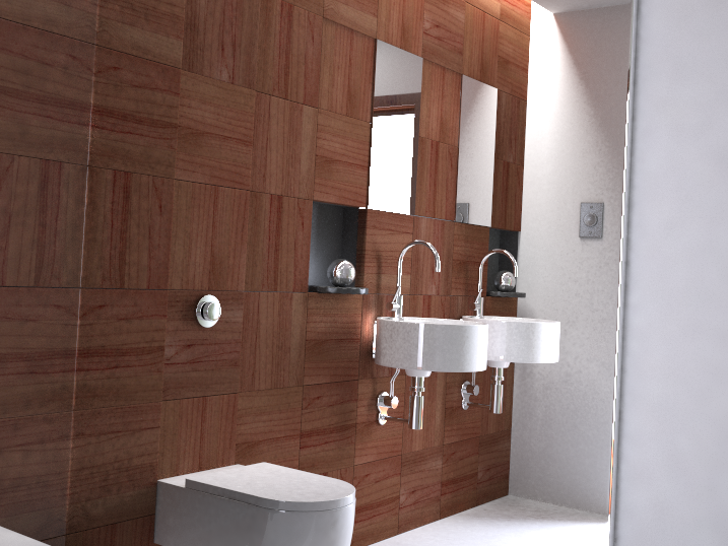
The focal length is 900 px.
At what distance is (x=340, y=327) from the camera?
72.0 inches

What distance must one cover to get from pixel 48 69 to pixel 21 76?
3.0 inches

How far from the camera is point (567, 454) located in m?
1.53

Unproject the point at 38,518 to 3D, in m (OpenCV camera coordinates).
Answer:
(-0.81, 0.61, 2.27)

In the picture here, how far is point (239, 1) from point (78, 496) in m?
1.30

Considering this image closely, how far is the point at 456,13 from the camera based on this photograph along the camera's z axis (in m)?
1.69

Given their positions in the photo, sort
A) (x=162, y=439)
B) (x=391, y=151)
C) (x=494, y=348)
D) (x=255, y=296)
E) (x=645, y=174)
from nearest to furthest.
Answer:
(x=645, y=174) < (x=494, y=348) < (x=391, y=151) < (x=255, y=296) < (x=162, y=439)

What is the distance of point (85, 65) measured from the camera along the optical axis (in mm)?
2312

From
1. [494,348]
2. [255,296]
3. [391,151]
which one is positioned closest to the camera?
[494,348]

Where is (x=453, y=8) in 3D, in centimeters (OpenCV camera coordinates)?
(17, -50, 169)

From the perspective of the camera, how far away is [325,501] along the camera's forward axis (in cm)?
184

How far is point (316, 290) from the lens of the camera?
1.87m

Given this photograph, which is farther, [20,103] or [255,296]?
[20,103]

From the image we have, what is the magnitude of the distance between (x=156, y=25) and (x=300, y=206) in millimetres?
665

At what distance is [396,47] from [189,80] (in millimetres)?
593

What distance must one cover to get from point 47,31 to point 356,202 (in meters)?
0.98

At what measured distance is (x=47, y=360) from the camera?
2.27m

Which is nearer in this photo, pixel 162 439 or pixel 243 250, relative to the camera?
pixel 243 250

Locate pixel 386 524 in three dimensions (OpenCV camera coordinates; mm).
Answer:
(43, 483, 1747)

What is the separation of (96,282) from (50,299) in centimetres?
12

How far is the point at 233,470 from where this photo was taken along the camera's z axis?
1.99 metres

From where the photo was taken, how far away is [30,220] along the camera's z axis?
2.21 m

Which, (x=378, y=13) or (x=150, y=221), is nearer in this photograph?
(x=378, y=13)
